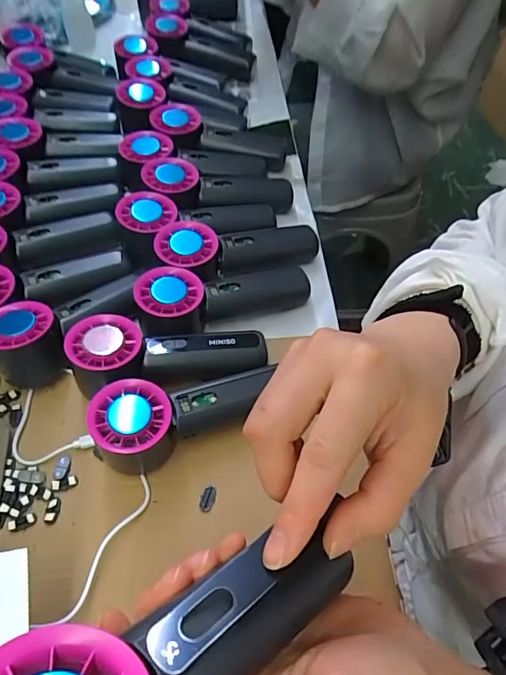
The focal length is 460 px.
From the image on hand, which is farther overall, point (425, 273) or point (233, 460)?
point (233, 460)

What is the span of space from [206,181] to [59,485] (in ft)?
1.076

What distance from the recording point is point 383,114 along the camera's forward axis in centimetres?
76.7

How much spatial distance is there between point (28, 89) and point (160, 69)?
163mm

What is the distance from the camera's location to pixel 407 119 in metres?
0.800

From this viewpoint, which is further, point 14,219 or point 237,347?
point 14,219

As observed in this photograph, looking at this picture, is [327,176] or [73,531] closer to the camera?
[73,531]

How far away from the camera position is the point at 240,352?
1.239ft

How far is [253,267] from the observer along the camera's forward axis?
0.457m

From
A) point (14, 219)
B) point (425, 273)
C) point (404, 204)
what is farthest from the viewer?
point (404, 204)

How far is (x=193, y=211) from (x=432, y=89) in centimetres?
52.8

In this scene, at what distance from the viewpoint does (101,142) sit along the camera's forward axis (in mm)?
551

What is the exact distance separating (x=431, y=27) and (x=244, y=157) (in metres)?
0.353

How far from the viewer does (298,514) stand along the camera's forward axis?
16.1 centimetres

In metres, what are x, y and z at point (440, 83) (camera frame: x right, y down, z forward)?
(0.294, -0.396, 0.762)

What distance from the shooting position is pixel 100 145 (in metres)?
0.548

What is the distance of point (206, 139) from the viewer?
53.7cm

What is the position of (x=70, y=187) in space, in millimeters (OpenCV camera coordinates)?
(-200, -162, 509)

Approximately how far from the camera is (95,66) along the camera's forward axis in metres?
0.659

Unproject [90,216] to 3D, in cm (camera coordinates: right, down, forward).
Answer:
(-16.5, -12.1, 47.1)

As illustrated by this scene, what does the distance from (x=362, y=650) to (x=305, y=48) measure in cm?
75.2

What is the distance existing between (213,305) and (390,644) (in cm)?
29.3

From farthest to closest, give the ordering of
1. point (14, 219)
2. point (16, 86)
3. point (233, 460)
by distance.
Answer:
point (16, 86) → point (14, 219) → point (233, 460)
